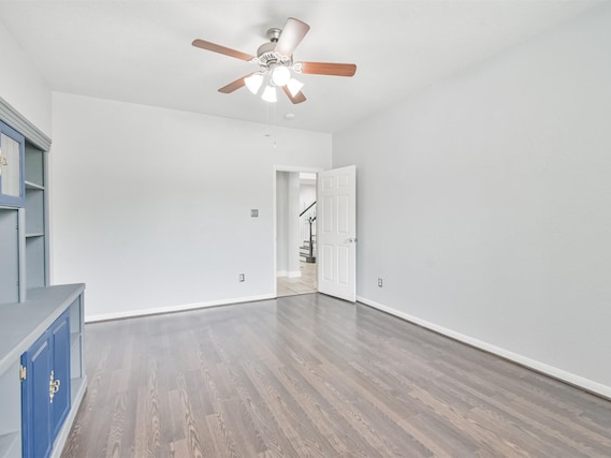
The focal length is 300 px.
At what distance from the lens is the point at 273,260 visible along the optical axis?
4.69 metres

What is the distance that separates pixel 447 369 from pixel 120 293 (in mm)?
3691

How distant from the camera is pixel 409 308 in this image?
3.79 m

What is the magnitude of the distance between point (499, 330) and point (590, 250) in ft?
3.28

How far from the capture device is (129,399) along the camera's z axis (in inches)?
81.8

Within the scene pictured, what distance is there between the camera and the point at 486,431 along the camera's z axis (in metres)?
1.83

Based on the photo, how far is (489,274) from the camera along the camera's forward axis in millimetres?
2934

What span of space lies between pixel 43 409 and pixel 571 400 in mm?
3166

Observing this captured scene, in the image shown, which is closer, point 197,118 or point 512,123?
point 512,123

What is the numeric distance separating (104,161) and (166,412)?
3054 millimetres

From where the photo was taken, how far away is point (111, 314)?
12.1 feet

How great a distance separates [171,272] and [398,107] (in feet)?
11.9

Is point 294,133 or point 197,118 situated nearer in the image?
point 197,118

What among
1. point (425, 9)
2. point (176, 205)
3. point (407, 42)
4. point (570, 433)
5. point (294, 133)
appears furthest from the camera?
point (294, 133)

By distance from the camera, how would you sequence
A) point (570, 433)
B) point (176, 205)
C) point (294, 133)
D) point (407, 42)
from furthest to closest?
point (294, 133), point (176, 205), point (407, 42), point (570, 433)

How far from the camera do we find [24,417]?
3.94ft

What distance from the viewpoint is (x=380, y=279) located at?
425 cm

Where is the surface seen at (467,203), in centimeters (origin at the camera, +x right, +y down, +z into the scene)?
(162, -26, 312)

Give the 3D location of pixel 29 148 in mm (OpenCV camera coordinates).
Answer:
(-2442, -712, 2603)

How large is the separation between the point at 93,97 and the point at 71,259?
6.39 feet

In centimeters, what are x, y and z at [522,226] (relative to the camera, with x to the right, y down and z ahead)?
(184, -2, 267)

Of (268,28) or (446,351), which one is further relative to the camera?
(446,351)

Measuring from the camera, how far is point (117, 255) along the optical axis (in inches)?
146
